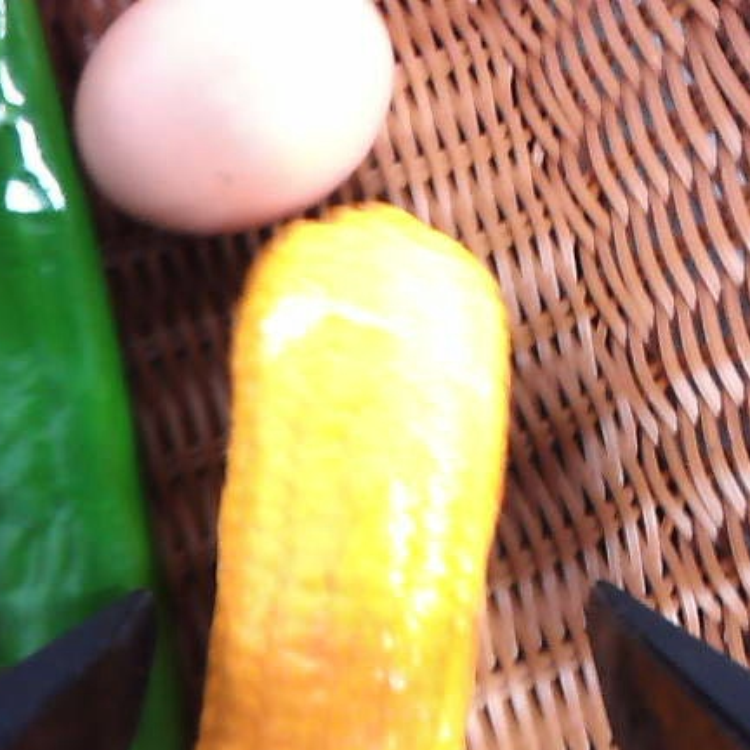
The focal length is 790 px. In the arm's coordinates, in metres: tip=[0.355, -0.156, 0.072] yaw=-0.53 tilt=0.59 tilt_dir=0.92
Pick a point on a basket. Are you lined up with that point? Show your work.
Basket: at (709, 348)
Spot straight below the gripper: (380, 606)
Offset right in the image ≈ 0.069 m
Offset up in the image ≈ 0.051 m
Image right, in the arm's axes = (cos(yaw), sin(yaw)) = (cos(-0.53), sin(-0.53)) = (0.863, -0.506)
Image up, in the arm's axes = (-sin(yaw), cos(yaw)) = (0.506, 0.863)
Move = offset right × image right + offset up × image up = 0.069 × (0.863, -0.506) + 0.051 × (0.506, 0.863) = (0.085, 0.009) m
Target = tip + move = (0.355, -0.156) + (0.085, 0.009) = (0.440, -0.147) m
Length of the move = √(0.085² + 0.009²) = 0.085 m
Lined up (within 0.02 m)? 0.085 ≥ 0.02, so no
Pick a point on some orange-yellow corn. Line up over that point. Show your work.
Orange-yellow corn: at (361, 523)
Spot straight below the gripper: (380, 606)
Offset right in the image ≈ -0.003 m
Offset up in the image ≈ 0.013 m
Image right, in the arm's axes = (cos(yaw), sin(yaw)) = (cos(-0.53), sin(-0.53)) = (0.863, -0.506)
Image up, in the arm's axes = (-sin(yaw), cos(yaw)) = (0.506, 0.863)
Move = offset right × image right + offset up × image up = -0.003 × (0.863, -0.506) + 0.013 × (0.506, 0.863) = (0.004, 0.013) m
Target = tip + move = (0.355, -0.156) + (0.004, 0.013) = (0.359, -0.143) m
Length of the move = √(0.004² + 0.013²) = 0.014 m
Lined up before moving (within 0.02 m)? 0.014 < 0.02, so yes
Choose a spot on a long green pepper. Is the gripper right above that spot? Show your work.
Long green pepper: at (40, 384)
Spot straight below the gripper: (380, 606)
Offset right in the image ≈ -0.057 m
Offset up in the image ≈ 0.037 m
Image right, in the arm's axes = (cos(yaw), sin(yaw)) = (cos(-0.53), sin(-0.53)) = (0.863, -0.506)
Image up, in the arm's axes = (-sin(yaw), cos(yaw)) = (0.506, 0.863)
Move = offset right × image right + offset up × image up = -0.057 × (0.863, -0.506) + 0.037 × (0.506, 0.863) = (-0.030, 0.061) m
Target = tip + move = (0.355, -0.156) + (-0.030, 0.061) = (0.325, -0.095) m
Length of the move = √((-0.030)² + 0.061²) = 0.068 m
Lined up (within 0.02 m)? 0.068 ≥ 0.02, so no
